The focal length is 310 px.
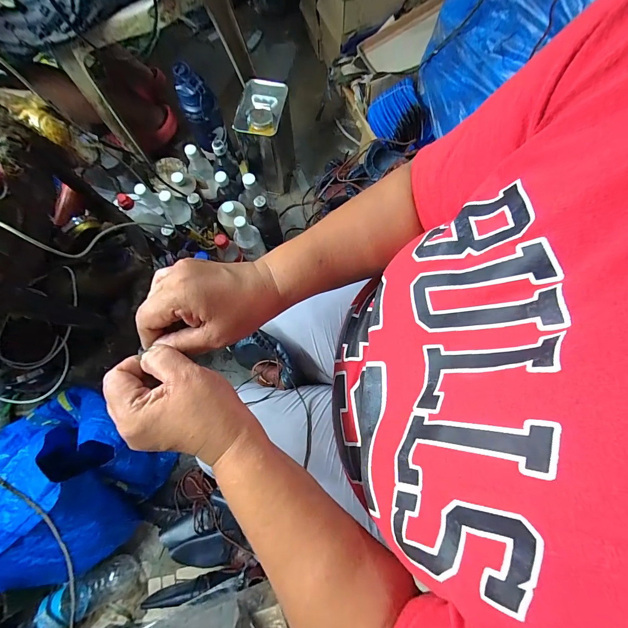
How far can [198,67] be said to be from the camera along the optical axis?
1.14m

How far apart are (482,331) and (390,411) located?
83 mm

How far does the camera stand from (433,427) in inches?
7.09

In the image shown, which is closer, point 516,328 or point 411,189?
point 516,328

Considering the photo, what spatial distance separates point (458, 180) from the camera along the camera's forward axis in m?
0.23

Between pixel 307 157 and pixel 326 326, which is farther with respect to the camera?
pixel 307 157

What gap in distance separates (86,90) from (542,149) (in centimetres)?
97.6

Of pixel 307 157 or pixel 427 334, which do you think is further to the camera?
pixel 307 157

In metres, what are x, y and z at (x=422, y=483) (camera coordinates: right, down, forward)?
(0.063, 0.097, 0.176)

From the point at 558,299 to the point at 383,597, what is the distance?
21.8 cm

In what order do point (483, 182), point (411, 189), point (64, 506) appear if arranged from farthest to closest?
point (64, 506), point (411, 189), point (483, 182)

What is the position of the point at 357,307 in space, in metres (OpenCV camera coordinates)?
(0.049, -0.007, 0.352)

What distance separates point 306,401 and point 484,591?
0.958 feet

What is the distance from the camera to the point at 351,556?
0.704ft

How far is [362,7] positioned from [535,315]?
39.76 inches

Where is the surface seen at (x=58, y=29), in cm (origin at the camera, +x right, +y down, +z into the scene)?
(-48.2, -53.7, 59.8)

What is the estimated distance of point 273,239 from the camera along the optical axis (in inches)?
34.45

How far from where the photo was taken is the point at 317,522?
0.717ft

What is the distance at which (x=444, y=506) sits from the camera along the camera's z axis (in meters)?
0.16

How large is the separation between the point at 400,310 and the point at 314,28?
125.1 cm

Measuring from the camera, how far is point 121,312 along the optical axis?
1.794 ft

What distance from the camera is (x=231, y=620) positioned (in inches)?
19.41

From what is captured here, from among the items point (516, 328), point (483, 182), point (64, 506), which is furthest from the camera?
point (64, 506)
